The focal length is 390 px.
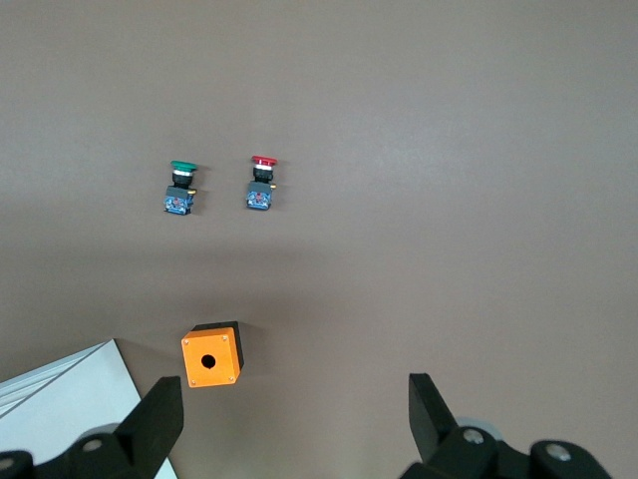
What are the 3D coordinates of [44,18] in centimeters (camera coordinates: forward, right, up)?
(57.6, -41.6, 33.5)

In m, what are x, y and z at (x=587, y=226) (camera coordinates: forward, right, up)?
(0.596, 0.416, 0.024)

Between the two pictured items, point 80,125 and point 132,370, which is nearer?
point 80,125

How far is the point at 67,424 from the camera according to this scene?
0.482 meters

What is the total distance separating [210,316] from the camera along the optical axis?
632 mm

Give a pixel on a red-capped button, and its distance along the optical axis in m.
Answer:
[261, 183], 0.576 m

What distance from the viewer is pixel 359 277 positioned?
0.617 m

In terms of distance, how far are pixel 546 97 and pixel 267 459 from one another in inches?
29.10

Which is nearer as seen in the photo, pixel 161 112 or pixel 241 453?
pixel 161 112

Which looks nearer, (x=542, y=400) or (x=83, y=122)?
(x=83, y=122)

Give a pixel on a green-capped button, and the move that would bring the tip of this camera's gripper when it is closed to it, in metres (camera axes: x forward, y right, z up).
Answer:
(179, 187), offset (0.423, -0.205, 0.142)

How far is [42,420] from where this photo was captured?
1.469ft

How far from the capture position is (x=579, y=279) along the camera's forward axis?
0.608 metres

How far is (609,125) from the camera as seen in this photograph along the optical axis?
1.888ft

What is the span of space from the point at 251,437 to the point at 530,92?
0.713 meters

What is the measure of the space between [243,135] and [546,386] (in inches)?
25.12

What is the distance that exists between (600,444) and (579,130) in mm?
520

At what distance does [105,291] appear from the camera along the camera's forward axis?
63.0 centimetres

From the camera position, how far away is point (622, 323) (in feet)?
2.018

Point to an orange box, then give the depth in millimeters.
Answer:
(211, 357), 587 millimeters
